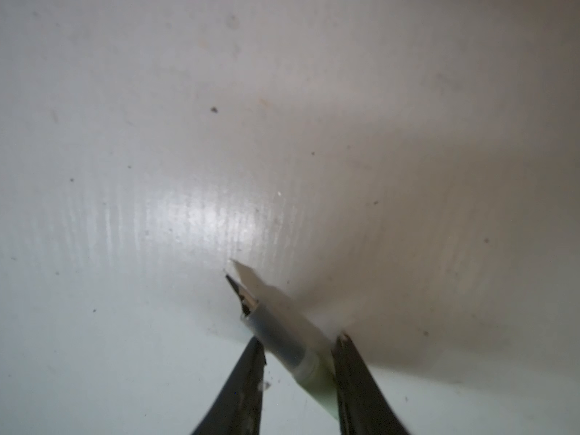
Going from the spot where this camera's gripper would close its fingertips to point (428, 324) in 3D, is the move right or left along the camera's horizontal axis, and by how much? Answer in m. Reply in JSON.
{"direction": "right", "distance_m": 0.048}

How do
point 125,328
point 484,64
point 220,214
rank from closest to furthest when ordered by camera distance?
1. point 484,64
2. point 220,214
3. point 125,328

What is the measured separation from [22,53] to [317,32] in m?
0.084

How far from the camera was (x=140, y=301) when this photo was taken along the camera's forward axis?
100 mm

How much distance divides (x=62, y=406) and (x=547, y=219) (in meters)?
0.223

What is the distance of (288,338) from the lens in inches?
3.65

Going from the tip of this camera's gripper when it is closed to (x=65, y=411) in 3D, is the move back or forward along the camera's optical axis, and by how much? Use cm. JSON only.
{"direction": "forward", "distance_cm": 3.9}

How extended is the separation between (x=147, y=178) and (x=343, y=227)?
0.216ft

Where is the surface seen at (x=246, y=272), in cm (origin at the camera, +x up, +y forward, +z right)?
(-1.9, 9.1, -1.6)

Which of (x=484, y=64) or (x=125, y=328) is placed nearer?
(x=484, y=64)

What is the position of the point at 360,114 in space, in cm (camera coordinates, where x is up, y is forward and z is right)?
(2.7, 6.6, 2.0)

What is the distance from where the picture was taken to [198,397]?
118 mm

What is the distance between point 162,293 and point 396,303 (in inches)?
3.50

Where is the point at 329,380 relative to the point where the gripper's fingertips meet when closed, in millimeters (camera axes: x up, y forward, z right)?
(-13, 2, 13)

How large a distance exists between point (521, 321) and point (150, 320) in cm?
13.9

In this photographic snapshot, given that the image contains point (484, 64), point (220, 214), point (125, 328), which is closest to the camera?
point (484, 64)

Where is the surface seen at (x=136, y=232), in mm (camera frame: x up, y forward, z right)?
(-5, 89, -54)

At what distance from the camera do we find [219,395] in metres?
0.066

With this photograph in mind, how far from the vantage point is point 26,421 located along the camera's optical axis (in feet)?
0.469

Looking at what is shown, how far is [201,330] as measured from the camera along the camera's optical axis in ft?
0.339

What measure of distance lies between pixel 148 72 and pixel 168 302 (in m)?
0.077

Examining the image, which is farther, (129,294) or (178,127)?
(129,294)

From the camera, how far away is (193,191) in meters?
0.081

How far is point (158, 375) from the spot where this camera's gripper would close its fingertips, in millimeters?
68

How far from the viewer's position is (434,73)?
61 millimetres

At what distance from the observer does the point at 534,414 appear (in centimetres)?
9.6

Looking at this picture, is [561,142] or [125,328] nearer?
[561,142]
